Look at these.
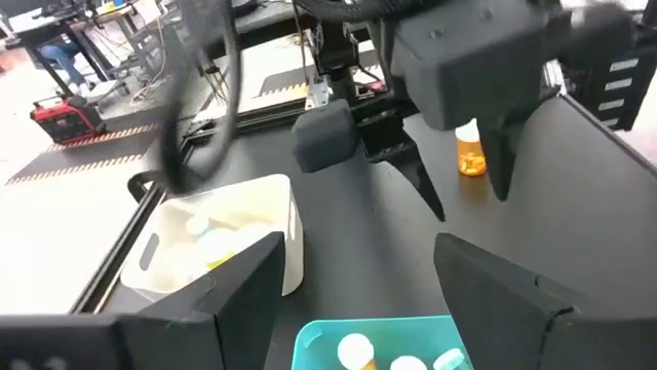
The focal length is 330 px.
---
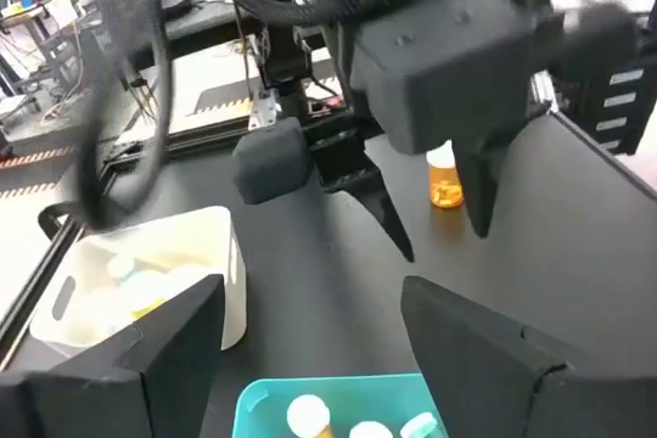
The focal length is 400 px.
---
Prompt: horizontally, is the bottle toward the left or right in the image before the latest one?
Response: right

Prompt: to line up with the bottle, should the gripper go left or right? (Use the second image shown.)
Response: right

